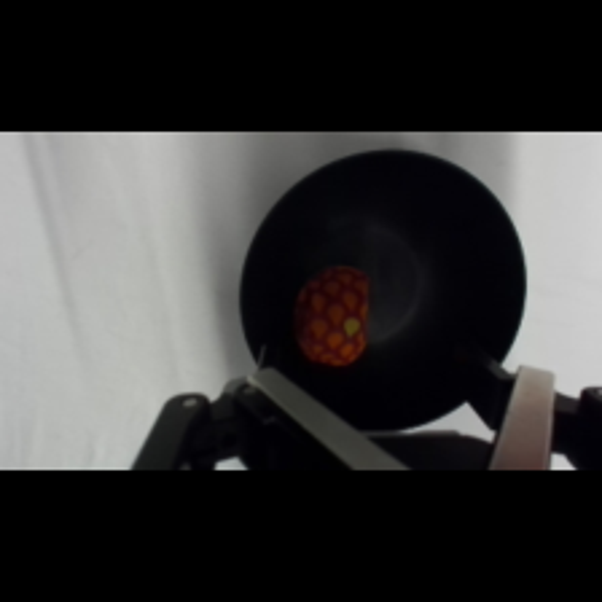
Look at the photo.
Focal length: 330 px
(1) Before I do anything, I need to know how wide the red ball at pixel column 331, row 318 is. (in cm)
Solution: 5.2 cm.
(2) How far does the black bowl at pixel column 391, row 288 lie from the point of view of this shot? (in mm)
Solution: 252 mm.
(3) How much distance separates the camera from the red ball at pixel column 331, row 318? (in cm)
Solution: 23.7 cm.
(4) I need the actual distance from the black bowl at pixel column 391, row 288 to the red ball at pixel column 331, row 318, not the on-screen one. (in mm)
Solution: 54 mm.
